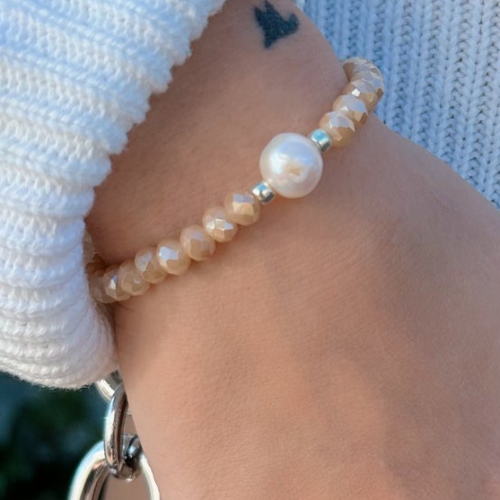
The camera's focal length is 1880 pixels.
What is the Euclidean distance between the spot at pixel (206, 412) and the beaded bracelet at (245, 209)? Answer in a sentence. Measured point to point, the spot at pixel (206, 412) and the beaded bracelet at (245, 209) are 3.9 centimetres apart.
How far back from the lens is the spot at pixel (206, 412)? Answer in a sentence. The distance from the camera to the spot at pixel (206, 412) is 35.3 centimetres.
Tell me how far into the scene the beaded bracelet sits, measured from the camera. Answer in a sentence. The camera sees the beaded bracelet at a depth of 34.3 centimetres.
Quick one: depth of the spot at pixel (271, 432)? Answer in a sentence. The spot at pixel (271, 432) appears at a camera distance of 35.1 centimetres.
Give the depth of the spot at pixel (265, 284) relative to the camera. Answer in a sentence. From the viewpoint of this photo, the spot at pixel (265, 284) is 34.9 centimetres away.
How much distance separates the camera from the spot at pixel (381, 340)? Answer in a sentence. The camera is separated from the spot at pixel (381, 340) by 35.2 centimetres.
